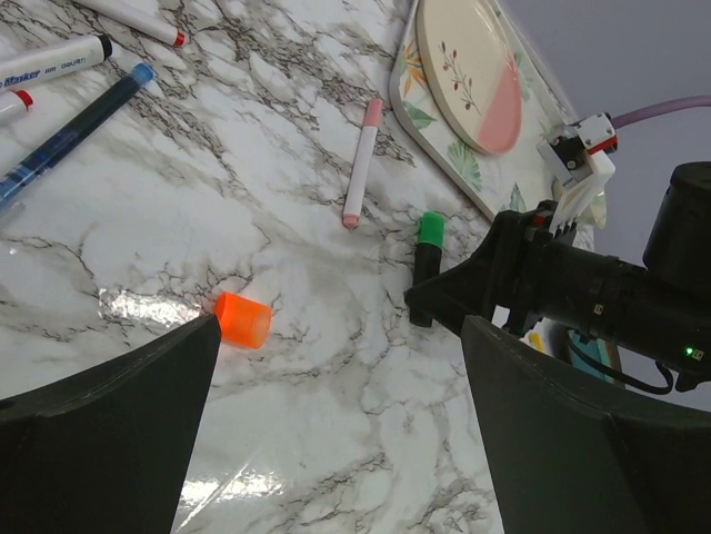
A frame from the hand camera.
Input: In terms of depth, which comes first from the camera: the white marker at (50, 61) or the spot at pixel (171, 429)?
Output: the spot at pixel (171, 429)
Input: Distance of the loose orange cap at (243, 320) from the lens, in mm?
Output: approximately 248 millimeters
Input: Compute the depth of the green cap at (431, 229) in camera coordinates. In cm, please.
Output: approximately 40.0 centimeters
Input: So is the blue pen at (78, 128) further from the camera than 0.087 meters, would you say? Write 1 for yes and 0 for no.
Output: 1
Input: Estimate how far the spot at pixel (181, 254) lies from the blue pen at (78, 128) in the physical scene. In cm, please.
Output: approximately 7.7 centimeters
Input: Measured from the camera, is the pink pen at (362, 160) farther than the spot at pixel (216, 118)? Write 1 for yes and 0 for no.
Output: 1
